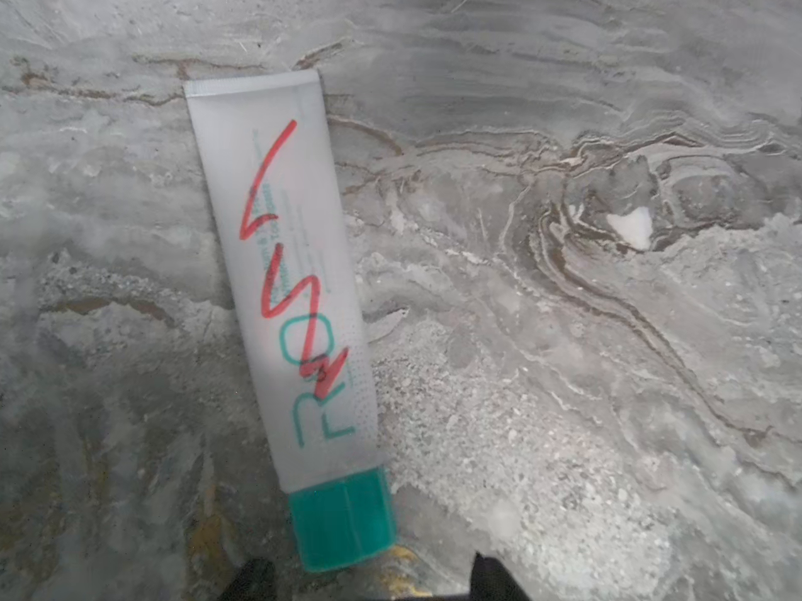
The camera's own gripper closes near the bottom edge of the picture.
The side offset from the fingertips to the white toothpaste tube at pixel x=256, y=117 works out to 4.6 centimeters to the left.
The side offset from the fingertips to the green cap works out to 1.0 centimeters to the left.
The camera sees the white toothpaste tube at a depth of 15.7 centimeters.
The camera depth at the green cap is 12.5 centimeters.
